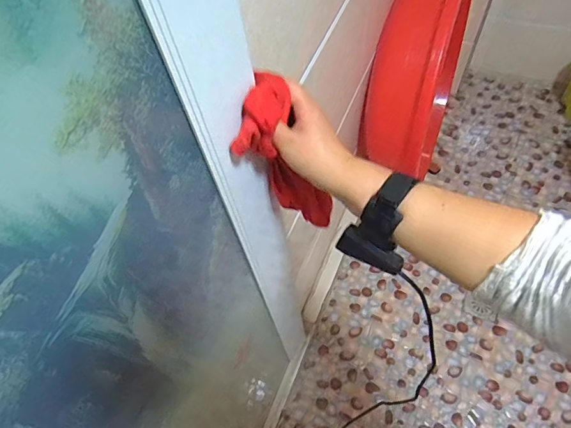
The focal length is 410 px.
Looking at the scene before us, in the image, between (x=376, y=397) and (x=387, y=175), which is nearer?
(x=387, y=175)

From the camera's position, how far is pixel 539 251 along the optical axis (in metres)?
0.31

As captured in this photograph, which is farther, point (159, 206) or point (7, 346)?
point (159, 206)

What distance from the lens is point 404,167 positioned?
4.761ft

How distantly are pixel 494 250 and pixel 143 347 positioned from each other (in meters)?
0.31

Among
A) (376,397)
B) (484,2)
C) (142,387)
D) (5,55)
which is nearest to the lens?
(5,55)

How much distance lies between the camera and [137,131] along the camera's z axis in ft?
0.86

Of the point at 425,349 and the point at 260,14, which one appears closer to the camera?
the point at 260,14

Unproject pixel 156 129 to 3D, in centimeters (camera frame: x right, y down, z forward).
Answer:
(-8.8, -5.8, 28.1)

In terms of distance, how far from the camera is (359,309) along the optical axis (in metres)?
1.38

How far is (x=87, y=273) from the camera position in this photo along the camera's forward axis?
26.2 centimetres

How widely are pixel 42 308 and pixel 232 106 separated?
216mm

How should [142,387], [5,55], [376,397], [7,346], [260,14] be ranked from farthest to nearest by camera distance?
[376,397]
[260,14]
[142,387]
[7,346]
[5,55]

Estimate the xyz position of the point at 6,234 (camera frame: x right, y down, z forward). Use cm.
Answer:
(-13.6, 1.0, 19.9)

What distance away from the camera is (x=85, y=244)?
251 mm

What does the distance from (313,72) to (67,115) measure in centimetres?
109.1

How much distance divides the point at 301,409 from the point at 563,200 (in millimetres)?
1207

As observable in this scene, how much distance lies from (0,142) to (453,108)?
190.4cm

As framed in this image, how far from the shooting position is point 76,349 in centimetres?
27.5

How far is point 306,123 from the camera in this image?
1.328 feet

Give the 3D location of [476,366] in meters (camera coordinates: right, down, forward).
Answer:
(0.571, 0.458, 1.226)

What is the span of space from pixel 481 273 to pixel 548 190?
1.47 metres

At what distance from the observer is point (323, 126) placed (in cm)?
40.6
